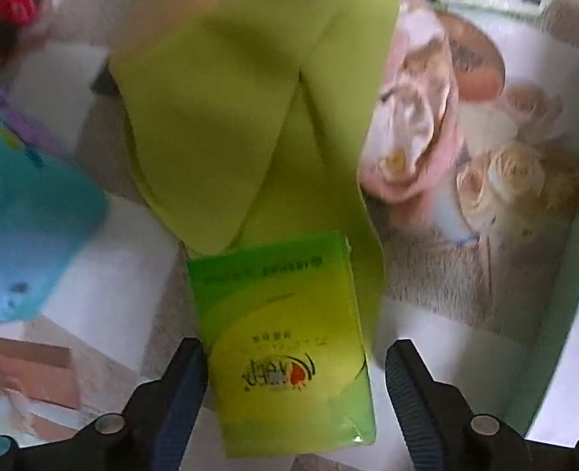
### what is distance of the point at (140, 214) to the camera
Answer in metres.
around 0.15 m

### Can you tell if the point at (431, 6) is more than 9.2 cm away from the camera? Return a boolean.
true

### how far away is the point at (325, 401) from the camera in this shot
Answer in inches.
around 4 in

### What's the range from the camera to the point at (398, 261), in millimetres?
around 130 mm

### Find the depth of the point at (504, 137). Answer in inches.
around 5 in

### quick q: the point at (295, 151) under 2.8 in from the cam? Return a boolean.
false

